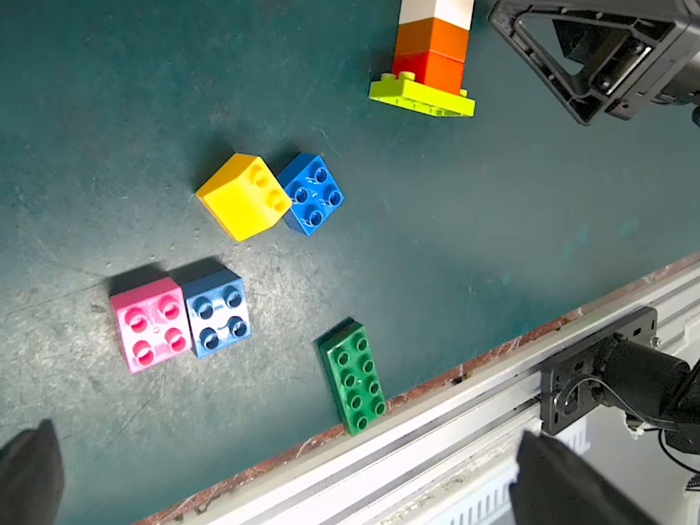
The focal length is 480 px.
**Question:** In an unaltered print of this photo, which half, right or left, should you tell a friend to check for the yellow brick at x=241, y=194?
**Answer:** Left.

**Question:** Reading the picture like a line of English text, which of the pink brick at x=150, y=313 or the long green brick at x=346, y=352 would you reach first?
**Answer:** The pink brick.

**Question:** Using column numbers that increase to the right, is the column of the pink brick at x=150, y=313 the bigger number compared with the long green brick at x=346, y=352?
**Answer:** No.

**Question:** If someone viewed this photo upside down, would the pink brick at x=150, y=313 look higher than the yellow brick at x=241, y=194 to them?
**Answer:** Yes.

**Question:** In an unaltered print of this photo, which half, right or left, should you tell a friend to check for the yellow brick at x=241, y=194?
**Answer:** Left.

